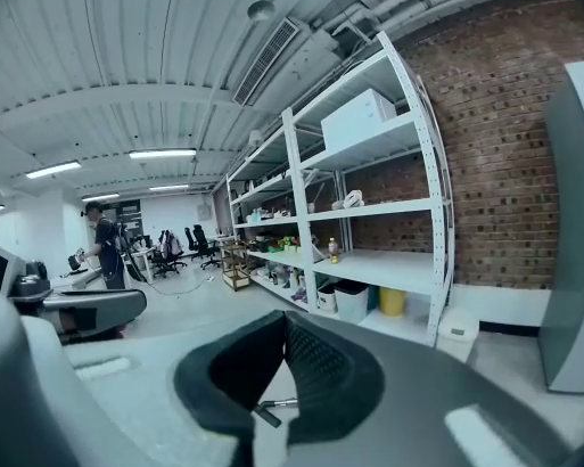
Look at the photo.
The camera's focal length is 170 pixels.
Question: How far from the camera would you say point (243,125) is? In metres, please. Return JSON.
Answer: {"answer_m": 2.85}

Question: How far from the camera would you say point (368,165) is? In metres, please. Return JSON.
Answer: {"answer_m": 1.47}

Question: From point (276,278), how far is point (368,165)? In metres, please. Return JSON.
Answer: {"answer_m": 1.69}

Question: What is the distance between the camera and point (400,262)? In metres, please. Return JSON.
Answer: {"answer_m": 1.12}

